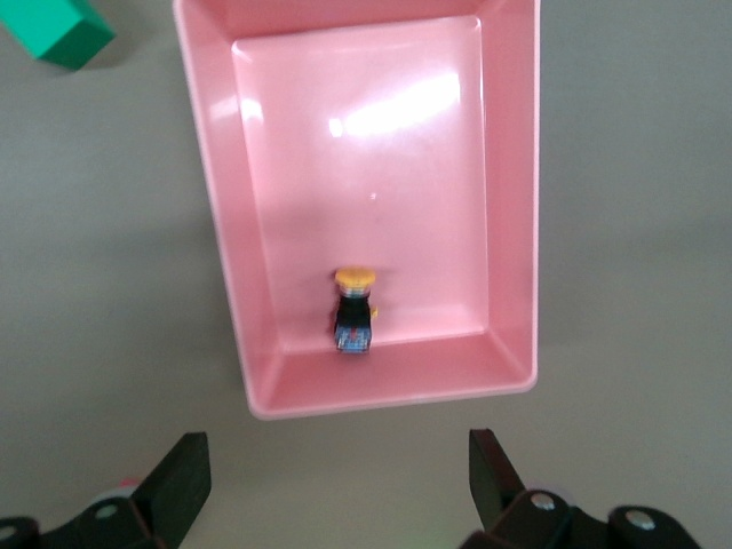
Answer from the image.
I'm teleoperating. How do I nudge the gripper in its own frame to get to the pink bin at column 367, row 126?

Right 1.3 cm / up 16.7 cm / forward 26.0 cm.

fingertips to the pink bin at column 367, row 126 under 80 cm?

Yes.

